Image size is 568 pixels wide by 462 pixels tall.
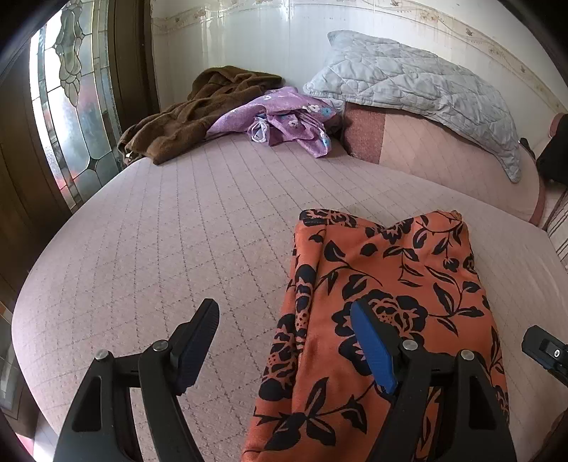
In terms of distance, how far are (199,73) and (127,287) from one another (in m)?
0.941

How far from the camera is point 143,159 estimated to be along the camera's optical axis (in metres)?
0.450

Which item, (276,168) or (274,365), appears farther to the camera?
(276,168)

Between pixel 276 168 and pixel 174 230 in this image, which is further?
pixel 276 168

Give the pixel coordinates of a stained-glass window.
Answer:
(71, 107)

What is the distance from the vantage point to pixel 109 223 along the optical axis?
0.927ft

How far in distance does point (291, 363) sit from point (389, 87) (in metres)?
0.505

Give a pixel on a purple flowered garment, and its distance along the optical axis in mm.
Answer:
[284,117], 405 mm

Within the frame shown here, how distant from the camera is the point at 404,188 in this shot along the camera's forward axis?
37.9cm

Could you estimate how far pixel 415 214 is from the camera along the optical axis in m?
0.316

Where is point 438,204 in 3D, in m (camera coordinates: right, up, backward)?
(0.306, 0.078, -0.346)

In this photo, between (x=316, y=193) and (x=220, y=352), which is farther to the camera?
(x=316, y=193)

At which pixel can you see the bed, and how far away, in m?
[178, 231], 0.270 m

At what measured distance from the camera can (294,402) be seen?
9.9 centimetres

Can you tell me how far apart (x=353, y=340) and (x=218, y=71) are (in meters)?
0.900

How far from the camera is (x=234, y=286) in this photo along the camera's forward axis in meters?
0.215

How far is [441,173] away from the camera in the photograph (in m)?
0.430

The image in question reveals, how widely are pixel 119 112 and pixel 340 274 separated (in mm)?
982

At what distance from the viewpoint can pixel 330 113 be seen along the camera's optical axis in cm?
39.7

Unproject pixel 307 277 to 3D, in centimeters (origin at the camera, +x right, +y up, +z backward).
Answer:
(1.8, -2.4, -15.7)

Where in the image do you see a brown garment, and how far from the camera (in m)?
(185, 117), 0.439 m

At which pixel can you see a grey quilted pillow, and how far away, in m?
(419, 89), 0.305 m
